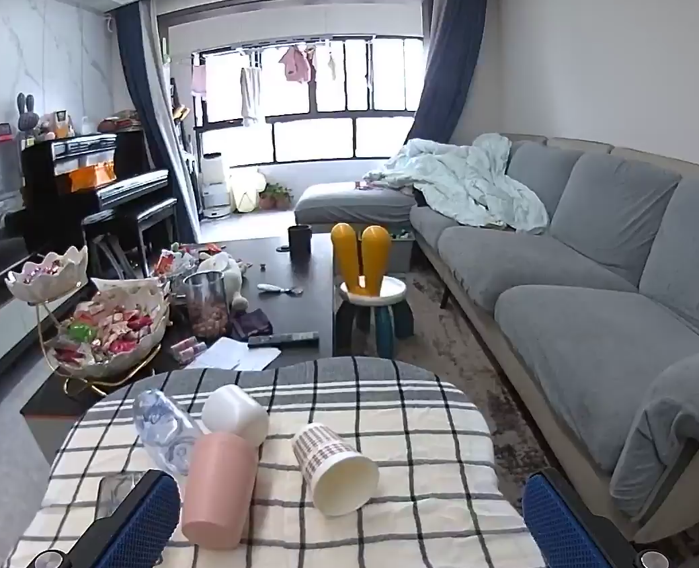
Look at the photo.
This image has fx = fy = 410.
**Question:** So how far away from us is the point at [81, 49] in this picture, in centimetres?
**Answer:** 241.9cm

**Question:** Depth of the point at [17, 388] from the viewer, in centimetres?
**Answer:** 141.9cm

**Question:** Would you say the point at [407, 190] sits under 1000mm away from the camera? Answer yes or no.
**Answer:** No

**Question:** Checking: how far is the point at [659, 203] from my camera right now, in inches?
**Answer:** 47.7in

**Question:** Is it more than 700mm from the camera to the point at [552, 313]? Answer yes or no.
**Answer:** Yes

